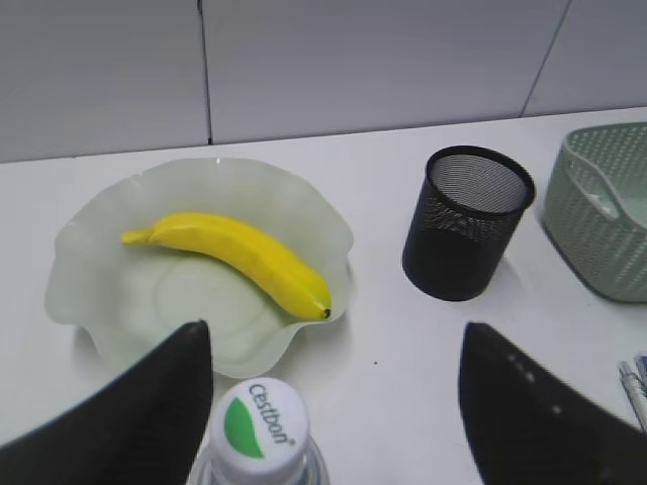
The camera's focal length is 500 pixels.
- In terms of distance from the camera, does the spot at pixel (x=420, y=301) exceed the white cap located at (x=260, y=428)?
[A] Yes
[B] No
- A
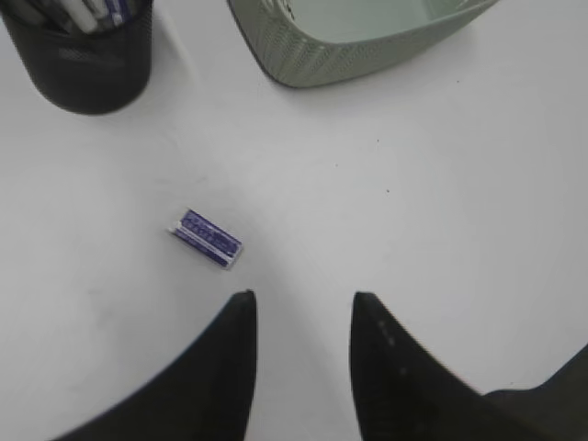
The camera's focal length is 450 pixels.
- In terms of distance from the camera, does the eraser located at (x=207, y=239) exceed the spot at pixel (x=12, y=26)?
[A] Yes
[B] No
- A
